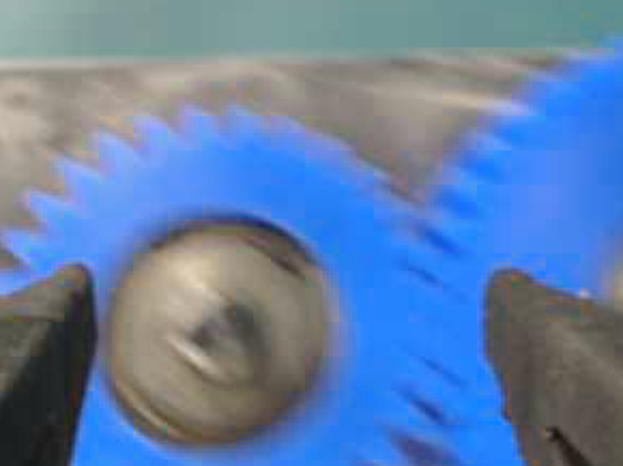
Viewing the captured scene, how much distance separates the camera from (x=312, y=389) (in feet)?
0.641

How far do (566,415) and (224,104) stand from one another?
0.124 metres

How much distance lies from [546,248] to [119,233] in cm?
6.0

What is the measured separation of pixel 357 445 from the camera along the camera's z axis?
19.5 cm

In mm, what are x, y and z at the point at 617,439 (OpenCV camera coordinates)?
(24, 16, 110)

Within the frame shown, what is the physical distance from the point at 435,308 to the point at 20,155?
3.16 inches

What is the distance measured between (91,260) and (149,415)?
2.3 cm

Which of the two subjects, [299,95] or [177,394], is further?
[299,95]

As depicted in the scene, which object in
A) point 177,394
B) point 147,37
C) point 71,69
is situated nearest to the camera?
point 177,394

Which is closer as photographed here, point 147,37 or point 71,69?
point 71,69

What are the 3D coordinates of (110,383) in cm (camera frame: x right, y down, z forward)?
(-2.8, 2.1, 19.4)

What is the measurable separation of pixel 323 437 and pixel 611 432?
0.287ft

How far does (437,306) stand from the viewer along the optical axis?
0.196 metres

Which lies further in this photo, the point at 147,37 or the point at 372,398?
the point at 147,37

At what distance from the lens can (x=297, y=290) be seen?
0.645 feet

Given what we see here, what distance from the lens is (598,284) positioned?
0.199 meters

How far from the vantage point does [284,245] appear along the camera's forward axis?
197 mm

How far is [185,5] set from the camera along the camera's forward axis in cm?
26.4

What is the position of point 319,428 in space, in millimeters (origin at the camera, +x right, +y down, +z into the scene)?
(1, 27, 195)

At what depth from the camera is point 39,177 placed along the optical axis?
0.234 m

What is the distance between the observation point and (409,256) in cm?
19.7

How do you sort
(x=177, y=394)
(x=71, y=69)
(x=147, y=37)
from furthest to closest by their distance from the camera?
(x=147, y=37) → (x=71, y=69) → (x=177, y=394)

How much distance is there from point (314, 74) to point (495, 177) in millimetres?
52
